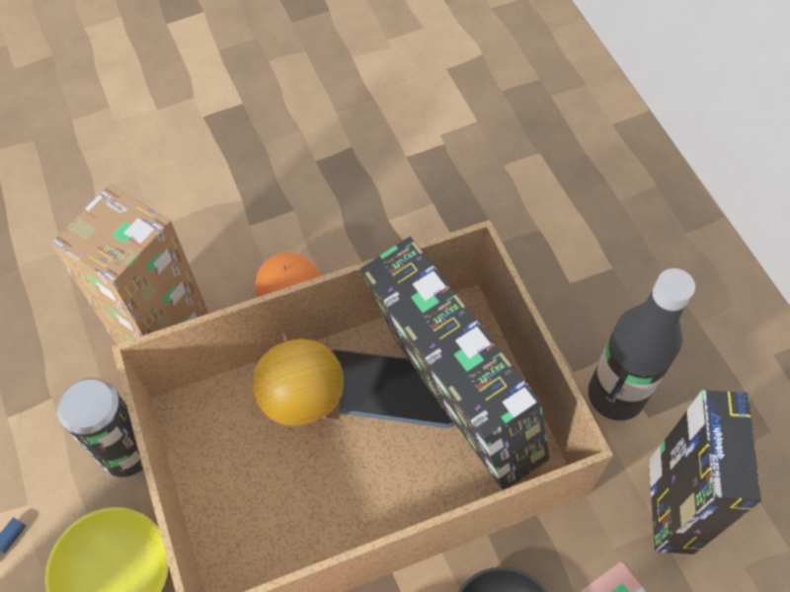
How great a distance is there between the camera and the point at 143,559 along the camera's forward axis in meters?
0.853

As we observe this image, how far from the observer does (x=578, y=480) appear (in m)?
0.809

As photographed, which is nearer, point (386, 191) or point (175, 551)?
point (175, 551)

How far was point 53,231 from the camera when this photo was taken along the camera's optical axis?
3.393 feet

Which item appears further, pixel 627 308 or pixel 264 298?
pixel 627 308

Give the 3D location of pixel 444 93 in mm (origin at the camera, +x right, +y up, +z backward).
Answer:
(62, 253, -1127)

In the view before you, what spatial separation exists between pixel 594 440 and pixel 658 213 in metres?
0.356

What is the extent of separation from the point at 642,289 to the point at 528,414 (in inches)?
12.42

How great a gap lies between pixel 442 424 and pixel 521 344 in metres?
0.113

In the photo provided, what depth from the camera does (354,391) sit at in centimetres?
92.5

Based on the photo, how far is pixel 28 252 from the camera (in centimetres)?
102.1

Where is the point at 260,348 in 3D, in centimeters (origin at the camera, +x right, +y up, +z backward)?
(-13.9, -5.4, -93.0)

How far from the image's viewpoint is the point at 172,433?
2.998 feet

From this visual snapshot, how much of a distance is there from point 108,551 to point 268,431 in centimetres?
18.7

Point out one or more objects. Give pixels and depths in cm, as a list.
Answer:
- can [101, 425]: 78.2 cm
- bottle [641, 348]: 78.9 cm

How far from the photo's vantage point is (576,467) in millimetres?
773

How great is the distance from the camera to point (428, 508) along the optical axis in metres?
0.875

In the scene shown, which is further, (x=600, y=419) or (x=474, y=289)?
(x=474, y=289)
